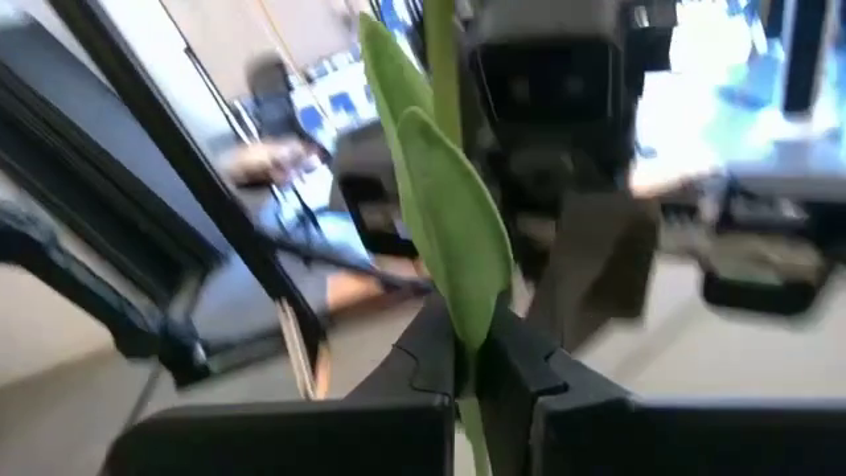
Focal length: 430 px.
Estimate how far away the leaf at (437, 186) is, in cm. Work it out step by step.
Actual size ≈ 4.1 cm
Opposite edges: (404, 114), (493, 309)
Apparent size = √((493 − 404)² + (309 − 114)²) = 214 px
Distance = focal length × actual size ÷ apparent size = 430 × 4.1 ÷ 214 = 8.2 cm
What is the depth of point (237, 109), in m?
3.076
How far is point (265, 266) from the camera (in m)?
0.662
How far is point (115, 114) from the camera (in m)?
2.816
